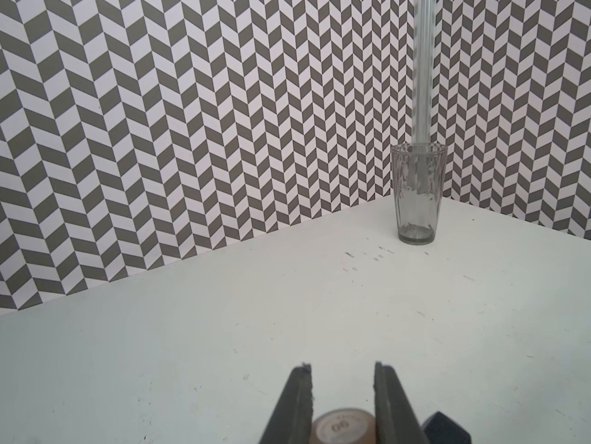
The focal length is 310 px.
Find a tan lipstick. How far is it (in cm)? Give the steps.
Location: (344, 433)
Edges: (311, 431), (375, 431)
Span in pixels = 375 − 311 = 64 px
Real span ≈ 1.5 cm
Distance from the camera = focal length × real span / span in pixels = 310 × 1.5 / 64 = 7.3 cm
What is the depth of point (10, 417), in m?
0.26
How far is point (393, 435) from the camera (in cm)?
6.3
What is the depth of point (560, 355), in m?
0.28
